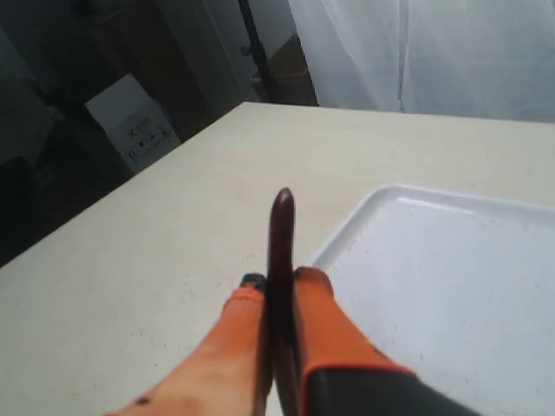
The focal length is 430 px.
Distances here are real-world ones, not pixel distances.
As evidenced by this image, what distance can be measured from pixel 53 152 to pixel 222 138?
969 millimetres

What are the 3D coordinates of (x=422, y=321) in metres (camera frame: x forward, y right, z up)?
(0.316, 0.108, -0.097)

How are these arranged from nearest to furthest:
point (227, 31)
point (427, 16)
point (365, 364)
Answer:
point (365, 364) → point (427, 16) → point (227, 31)

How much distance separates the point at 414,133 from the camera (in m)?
0.535

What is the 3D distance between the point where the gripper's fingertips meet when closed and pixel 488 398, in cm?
21.0

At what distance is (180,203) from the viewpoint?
594mm

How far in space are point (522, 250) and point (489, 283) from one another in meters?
0.043

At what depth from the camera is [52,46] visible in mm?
1753

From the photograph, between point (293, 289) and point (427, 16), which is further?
point (427, 16)

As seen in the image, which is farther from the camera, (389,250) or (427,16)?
(427,16)

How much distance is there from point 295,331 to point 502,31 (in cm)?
61.8

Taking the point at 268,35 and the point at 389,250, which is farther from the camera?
the point at 268,35

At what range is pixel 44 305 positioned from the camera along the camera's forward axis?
0.504m

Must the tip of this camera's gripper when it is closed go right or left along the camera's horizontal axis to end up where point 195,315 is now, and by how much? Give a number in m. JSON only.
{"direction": "left", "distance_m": 0.078}

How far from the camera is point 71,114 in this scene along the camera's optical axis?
1450mm

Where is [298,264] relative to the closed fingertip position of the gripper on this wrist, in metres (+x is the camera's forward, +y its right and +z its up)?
(0.291, 0.020, -0.038)

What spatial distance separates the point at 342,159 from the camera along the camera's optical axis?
0.542 metres

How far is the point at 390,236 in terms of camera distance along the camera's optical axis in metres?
0.400

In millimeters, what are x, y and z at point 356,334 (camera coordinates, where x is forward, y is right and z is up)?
(81, 15, -27)

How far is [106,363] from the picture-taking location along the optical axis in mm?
393

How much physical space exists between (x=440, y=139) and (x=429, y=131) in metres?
0.028

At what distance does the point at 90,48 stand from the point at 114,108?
34.3 centimetres

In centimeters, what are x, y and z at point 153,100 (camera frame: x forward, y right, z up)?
(146.5, -41.8, 30.4)

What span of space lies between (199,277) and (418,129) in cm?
32.3

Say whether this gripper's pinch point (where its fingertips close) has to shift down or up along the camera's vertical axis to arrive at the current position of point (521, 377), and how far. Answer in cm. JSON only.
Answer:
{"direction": "down", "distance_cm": 8.1}

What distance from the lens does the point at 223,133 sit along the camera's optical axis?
75.2 centimetres

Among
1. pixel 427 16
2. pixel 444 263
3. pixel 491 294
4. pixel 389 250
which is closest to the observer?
pixel 491 294
